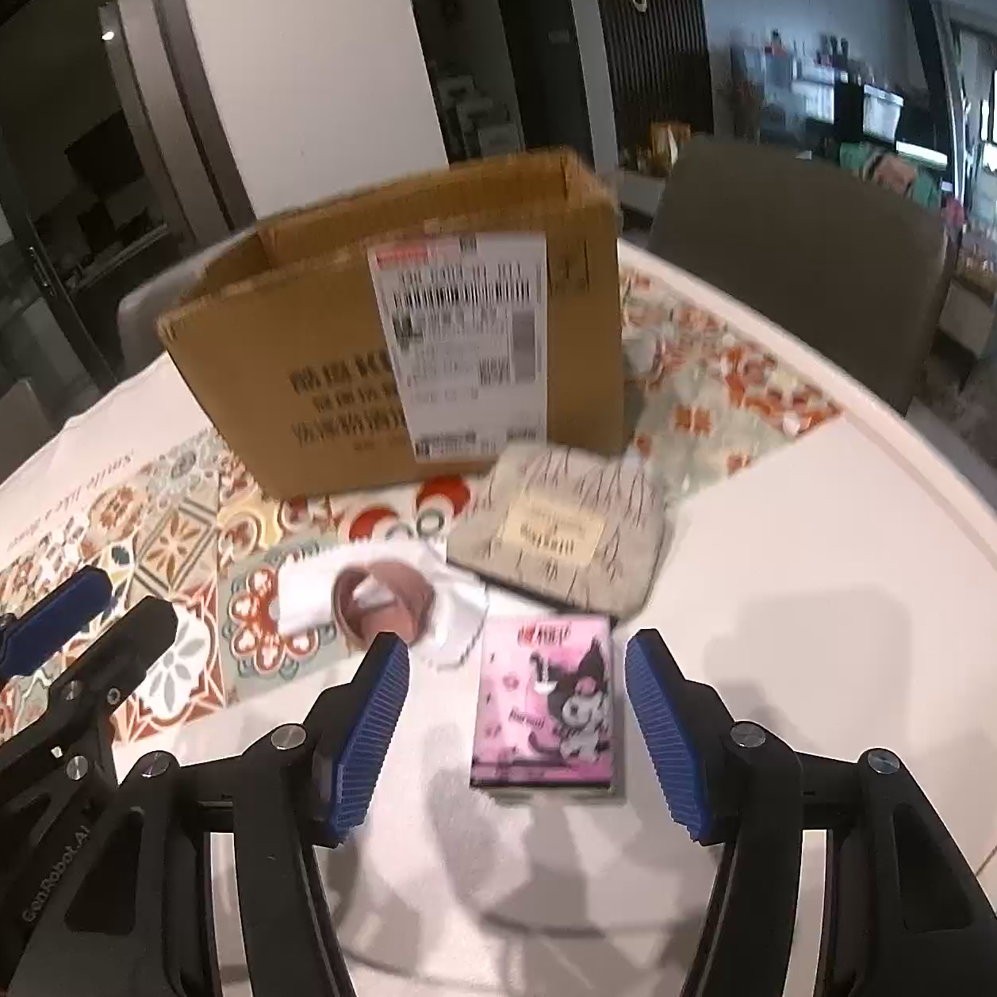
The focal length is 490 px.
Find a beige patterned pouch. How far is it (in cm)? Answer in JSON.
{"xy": [564, 534], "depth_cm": 23.3}
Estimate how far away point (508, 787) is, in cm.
15.5
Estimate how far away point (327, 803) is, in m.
0.064
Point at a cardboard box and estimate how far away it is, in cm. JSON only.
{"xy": [388, 347], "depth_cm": 21.0}
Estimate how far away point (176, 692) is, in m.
0.221
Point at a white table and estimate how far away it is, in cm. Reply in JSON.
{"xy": [864, 600], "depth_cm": 19.6}
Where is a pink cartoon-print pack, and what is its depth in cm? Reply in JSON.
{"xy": [549, 699], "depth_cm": 17.1}
